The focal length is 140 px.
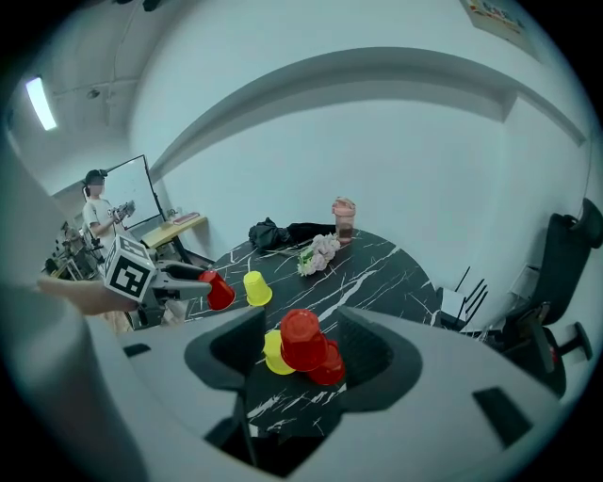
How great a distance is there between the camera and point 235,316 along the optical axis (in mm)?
71

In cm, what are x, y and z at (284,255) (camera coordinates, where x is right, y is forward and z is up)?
(-6.8, 56.3, -6.9)

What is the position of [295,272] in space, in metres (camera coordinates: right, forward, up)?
(-0.019, 0.467, -0.115)

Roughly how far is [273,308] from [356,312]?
12.57 inches

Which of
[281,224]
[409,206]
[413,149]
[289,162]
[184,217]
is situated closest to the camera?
[413,149]

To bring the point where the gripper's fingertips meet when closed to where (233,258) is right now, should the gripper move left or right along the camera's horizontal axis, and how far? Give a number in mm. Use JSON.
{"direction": "left", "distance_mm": 287}

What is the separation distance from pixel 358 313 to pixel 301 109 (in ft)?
2.703

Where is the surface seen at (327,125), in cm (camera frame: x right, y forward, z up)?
(12.2, 54.8, 52.2)

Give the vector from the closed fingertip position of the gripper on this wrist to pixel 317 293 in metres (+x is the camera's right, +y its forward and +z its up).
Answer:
(0.055, 0.275, -0.101)

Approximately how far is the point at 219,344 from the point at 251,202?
100.4 centimetres

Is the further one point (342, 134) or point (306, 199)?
point (306, 199)

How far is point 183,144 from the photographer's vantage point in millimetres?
984

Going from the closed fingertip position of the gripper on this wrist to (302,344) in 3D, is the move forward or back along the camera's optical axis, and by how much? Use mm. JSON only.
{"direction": "forward", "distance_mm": 32}

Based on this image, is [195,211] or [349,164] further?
[195,211]

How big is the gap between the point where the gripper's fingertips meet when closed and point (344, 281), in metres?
0.340

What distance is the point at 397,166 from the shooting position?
0.510 metres

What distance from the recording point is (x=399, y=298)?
0.319m

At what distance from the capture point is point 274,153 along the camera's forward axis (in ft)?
2.358

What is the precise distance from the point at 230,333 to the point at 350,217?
56.0cm

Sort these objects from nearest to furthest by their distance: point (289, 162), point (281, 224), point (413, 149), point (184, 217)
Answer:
point (413, 149), point (289, 162), point (281, 224), point (184, 217)

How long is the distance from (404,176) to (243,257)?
2.583ft

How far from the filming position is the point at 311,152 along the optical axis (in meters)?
0.642

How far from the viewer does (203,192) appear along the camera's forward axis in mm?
1152

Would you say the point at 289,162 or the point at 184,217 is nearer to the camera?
the point at 289,162

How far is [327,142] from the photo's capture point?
58.7 centimetres

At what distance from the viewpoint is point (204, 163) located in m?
0.980

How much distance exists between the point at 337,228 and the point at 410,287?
35.4 centimetres
